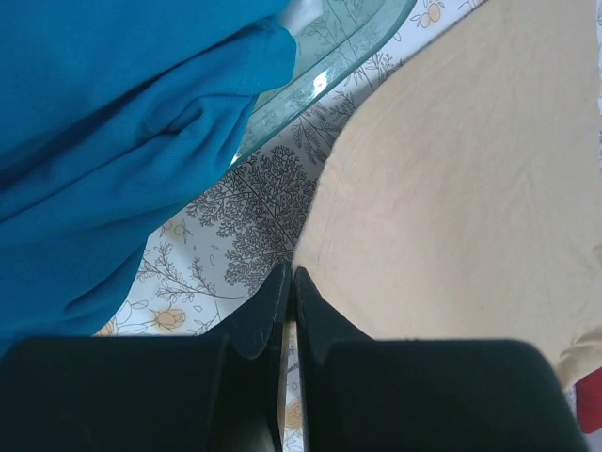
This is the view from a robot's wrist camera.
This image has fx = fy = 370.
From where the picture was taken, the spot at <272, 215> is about 10.7 in away.
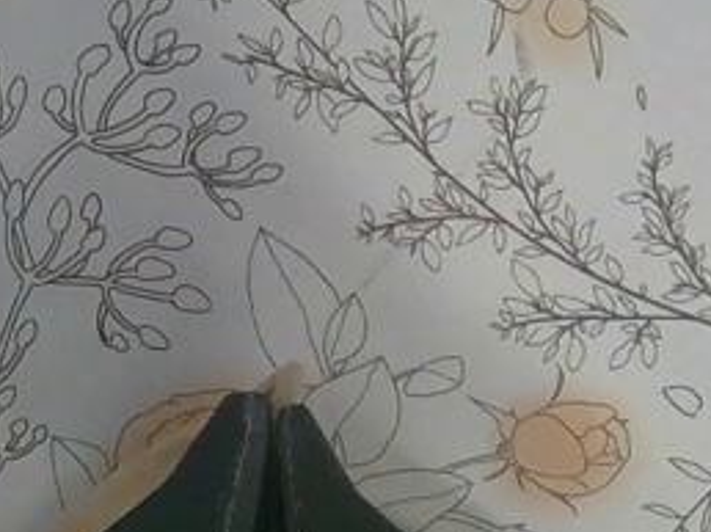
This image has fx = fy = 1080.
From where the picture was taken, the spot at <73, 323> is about 6.5 in away.
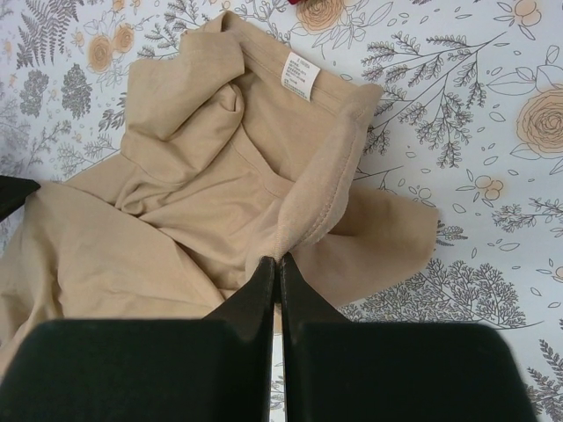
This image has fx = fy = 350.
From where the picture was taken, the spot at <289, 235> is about 5.9 in away.
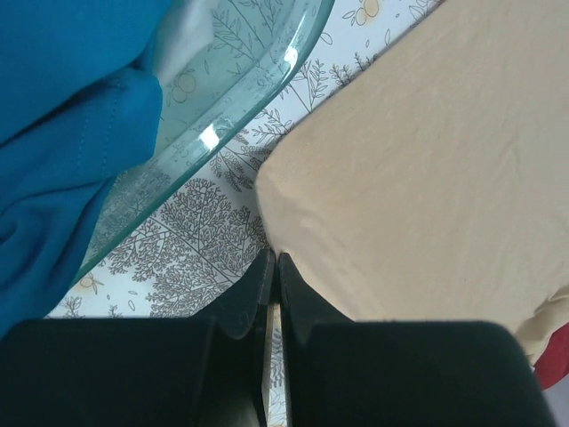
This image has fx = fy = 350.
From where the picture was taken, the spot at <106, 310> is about 8.6 in away.
